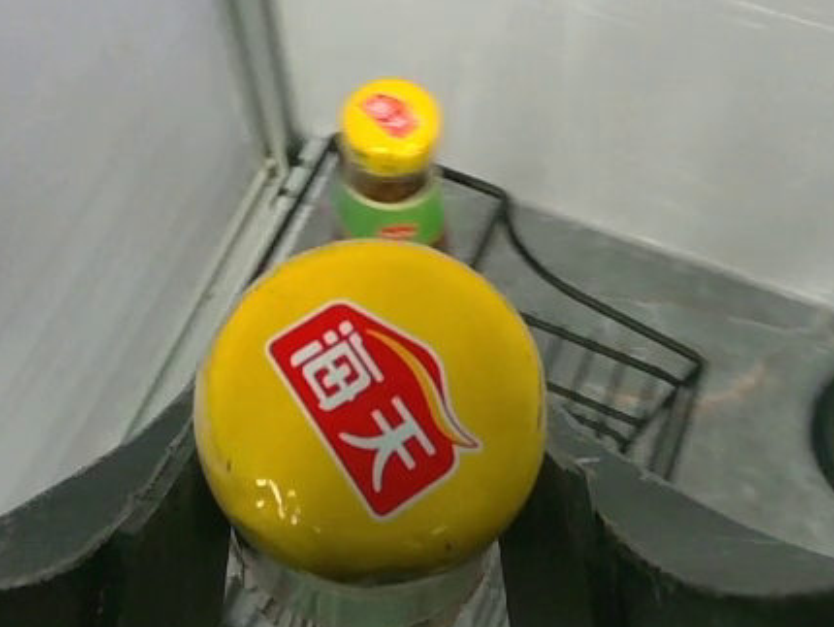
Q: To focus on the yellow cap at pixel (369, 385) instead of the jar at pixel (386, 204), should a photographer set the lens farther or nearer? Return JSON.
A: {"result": "nearer"}
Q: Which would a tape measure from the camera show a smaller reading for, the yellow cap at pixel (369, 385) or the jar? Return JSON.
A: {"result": "the yellow cap"}
